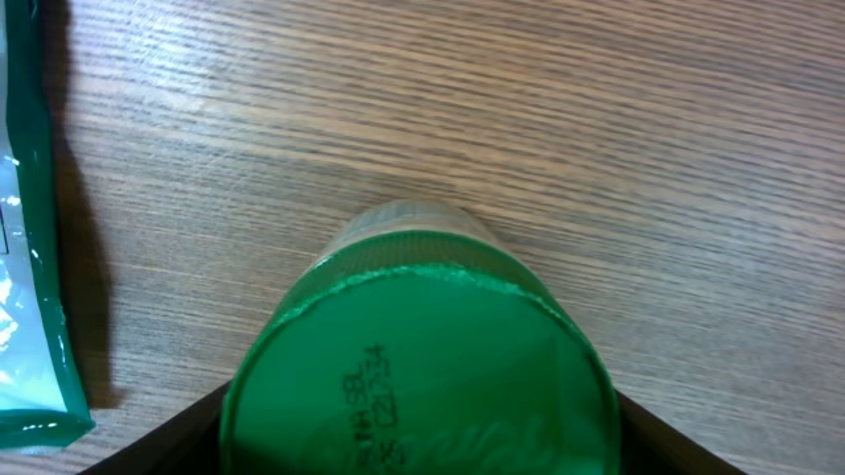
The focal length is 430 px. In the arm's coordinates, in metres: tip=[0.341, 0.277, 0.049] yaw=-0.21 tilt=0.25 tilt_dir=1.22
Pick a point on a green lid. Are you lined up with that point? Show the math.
Green lid: pixel (420, 371)
Where the gripper would land: (417, 393)
Gap right in the picture ≈ -0.001 m
Gap up in the picture ≈ 0.018 m
Picture right, in the arm's axes = (cos(yaw), sin(yaw)) = (cos(-0.21), sin(-0.21)) = (0.978, -0.208)
Picture up, in the arm's axes = (-sin(yaw), cos(yaw)) = (0.208, 0.978)
Move = gap right × picture right + gap up × picture up = -0.001 × (0.978, -0.208) + 0.018 × (0.208, 0.978) = (0.003, 0.018) m
New position = tip + move = (0.341, 0.277) + (0.003, 0.018) = (0.344, 0.295) m
Length of the move = √(0.003² + 0.018²) = 0.018 m
Lined up (within 0.02 m)? 0.018 < 0.02, so yes
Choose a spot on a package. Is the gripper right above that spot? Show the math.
Package: pixel (45, 416)
Where the gripper would land: (417, 393)
Gap right in the picture ≈ -0.129 m
Gap up in the picture ≈ -0.038 m
Picture right, in the arm's axes = (cos(yaw), sin(yaw)) = (cos(-0.21), sin(-0.21)) = (0.978, -0.208)
Picture up, in the arm's axes = (-sin(yaw), cos(yaw)) = (0.208, 0.978)
Move = gap right × picture right + gap up × picture up = -0.129 × (0.978, -0.208) + (-0.038) × (0.208, 0.978) = (-0.134, -0.010) m
New position = tip + move = (0.341, 0.277) + (-0.134, -0.010) = (0.207, 0.267) m
Length of the move = √((-0.134)² + (-0.010)²) = 0.134 m
Lined up (within 0.02 m)? 0.134 ≥ 0.02, so no
